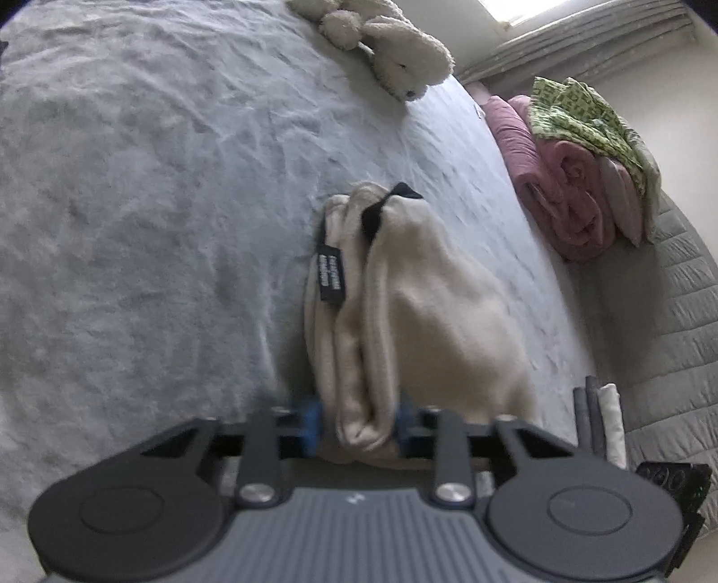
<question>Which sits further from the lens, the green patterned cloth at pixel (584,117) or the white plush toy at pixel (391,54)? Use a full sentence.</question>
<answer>Of the white plush toy at pixel (391,54) and the green patterned cloth at pixel (584,117), the one sitting further away is the green patterned cloth.</answer>
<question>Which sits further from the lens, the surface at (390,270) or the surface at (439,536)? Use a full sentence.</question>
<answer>Of the surface at (439,536) and the surface at (390,270), the one sitting further away is the surface at (390,270).</answer>
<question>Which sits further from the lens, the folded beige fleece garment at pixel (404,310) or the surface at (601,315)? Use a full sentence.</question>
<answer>Of the surface at (601,315) and the folded beige fleece garment at pixel (404,310), the one sitting further away is the surface at (601,315).</answer>
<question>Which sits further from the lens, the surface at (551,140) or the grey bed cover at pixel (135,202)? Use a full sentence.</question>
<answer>Of the grey bed cover at pixel (135,202) and the surface at (551,140), the one sitting further away is the surface at (551,140).</answer>
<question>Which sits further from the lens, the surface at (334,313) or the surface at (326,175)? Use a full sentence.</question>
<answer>Of the surface at (326,175) and the surface at (334,313), the one sitting further away is the surface at (326,175).</answer>
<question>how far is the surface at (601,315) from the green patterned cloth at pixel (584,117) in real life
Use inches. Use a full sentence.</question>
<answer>A straight line from the green patterned cloth at pixel (584,117) to the surface at (601,315) would be 29.0 inches long.</answer>
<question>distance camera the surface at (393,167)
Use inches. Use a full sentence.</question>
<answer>The distance from the camera to the surface at (393,167) is 12.8 inches.</answer>
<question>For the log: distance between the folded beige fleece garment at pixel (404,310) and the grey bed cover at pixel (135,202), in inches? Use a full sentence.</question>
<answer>The Euclidean distance from the folded beige fleece garment at pixel (404,310) to the grey bed cover at pixel (135,202) measures 5.5 inches.</answer>
